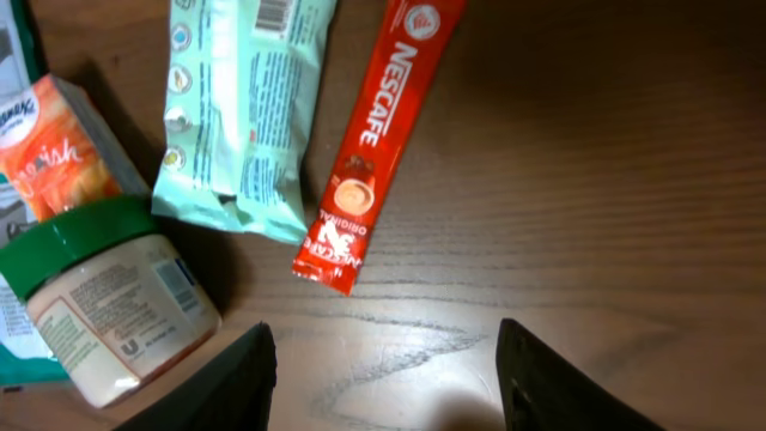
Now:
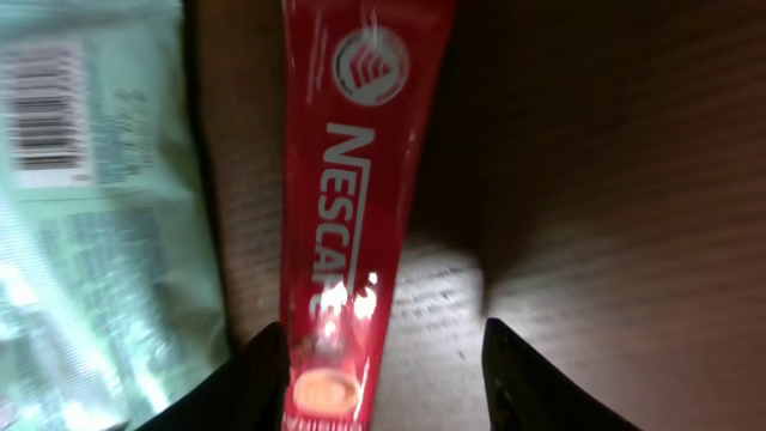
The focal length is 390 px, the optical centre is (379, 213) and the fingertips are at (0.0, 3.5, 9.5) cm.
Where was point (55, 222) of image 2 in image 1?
[262, 53]
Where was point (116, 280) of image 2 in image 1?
[276, 89]
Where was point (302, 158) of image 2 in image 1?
[379, 56]
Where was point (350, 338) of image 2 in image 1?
[376, 164]
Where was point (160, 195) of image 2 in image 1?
[308, 59]
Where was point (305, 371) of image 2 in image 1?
[346, 179]
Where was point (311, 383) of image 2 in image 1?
[347, 188]
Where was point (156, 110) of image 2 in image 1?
[320, 19]
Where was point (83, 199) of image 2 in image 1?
[277, 47]
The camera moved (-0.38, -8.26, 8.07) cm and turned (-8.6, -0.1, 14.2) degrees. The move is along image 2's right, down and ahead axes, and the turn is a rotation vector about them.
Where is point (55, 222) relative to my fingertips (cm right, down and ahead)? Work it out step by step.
In image 1: (262, 53)
Lens distortion: small
Without the rotation = (262, 53) rotated by (8.6, 0.1, -14.2) degrees = (209, 18)
Parallax in y = 18 - 222 = -204 px
Pixels from centre = 18 - 213 = -195 px
Depth = (focal length × move down - pixels from centre × move ahead) / parallax = (390 × (-8.26) - (-195) × 8.07) / (-204) = (-3221.4 - (-1573.65)) / (-204) = -1647.75 / (-204) = 8.1 cm
Right of the camera = (x - centre x) × depth / focal length = (55 - 379) × 8.1 / 390 = -6.7 cm
Down from the camera = (y - centre y) × depth / focal length = (222 - 213) × 8.1 / 390 = 0.2 cm
From the fingertips = (right, down, depth) - fingertips = (-6.7, 0.2, 8.1) - (0.0, 3.5, 9.5) = (-6.7, -3.3, -1.4) cm
Would the fingertips close on that exact spot? no
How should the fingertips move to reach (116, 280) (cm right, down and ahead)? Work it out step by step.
In image 1: (276, 89)
Lens distortion: small
Without the rotation = (276, 89) rotated by (8.6, 0.1, -14.2) degrees = (235, 53)
Parallax in y = 53 - 280 = -227 px
Pixels from centre = 53 - 213 = -160 px
Depth = (focal length × move down - pixels from centre × move ahead) / parallax = (390 × (-8.26) - (-160) × 8.07) / (-227) = (-3221.4 - (-1291.2)) / (-227) = -1930.2 / (-227) = 8.5 cm
Right of the camera = (x - centre x) × depth / focal length = (116 - 379) × 8.5 / 390 = -5.7 cm
Down from the camera = (y - centre y) × depth / focal length = (280 - 213) × 8.5 / 390 = 1.5 cm
From the fingertips = (right, down, depth) - fingertips = (-5.7, 1.5, 8.5) - (0.0, 3.5, 9.5) = (-5.7, -2.0, -1.0) cm
Would the fingertips close on that exact spot? no
